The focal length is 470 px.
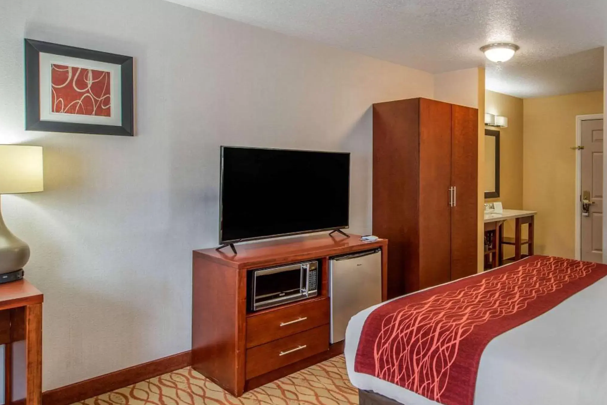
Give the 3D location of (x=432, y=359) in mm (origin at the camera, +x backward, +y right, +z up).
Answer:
(-1777, 506, -620)

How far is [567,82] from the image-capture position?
536 centimetres

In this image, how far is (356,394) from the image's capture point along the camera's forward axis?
279cm

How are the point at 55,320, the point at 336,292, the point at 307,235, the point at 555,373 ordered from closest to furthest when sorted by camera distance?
1. the point at 555,373
2. the point at 55,320
3. the point at 336,292
4. the point at 307,235

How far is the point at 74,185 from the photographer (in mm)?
2753

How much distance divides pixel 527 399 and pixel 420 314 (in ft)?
1.90

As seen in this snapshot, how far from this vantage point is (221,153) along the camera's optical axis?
296 centimetres

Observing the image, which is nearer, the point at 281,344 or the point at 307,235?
the point at 281,344

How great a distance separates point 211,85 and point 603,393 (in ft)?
9.44

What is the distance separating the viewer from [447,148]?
4.36 metres

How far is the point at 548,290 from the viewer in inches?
95.0

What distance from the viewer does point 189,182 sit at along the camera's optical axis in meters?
3.22

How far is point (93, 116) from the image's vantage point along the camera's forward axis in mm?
2825

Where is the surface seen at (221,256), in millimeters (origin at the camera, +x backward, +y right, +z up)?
(-2942, -514, -346)

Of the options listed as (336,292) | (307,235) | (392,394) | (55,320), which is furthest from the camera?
(307,235)

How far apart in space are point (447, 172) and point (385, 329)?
2.72 m

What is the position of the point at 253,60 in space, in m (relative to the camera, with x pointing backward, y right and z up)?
(-3.56, -0.37, 1.06)

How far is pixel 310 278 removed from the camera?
127 inches

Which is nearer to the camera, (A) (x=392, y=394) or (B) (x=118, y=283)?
(A) (x=392, y=394)

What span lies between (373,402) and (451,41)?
9.98 feet

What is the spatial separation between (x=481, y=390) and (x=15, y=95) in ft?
8.78

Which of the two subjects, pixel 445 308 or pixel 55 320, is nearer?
pixel 445 308

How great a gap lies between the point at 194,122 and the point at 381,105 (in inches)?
75.1
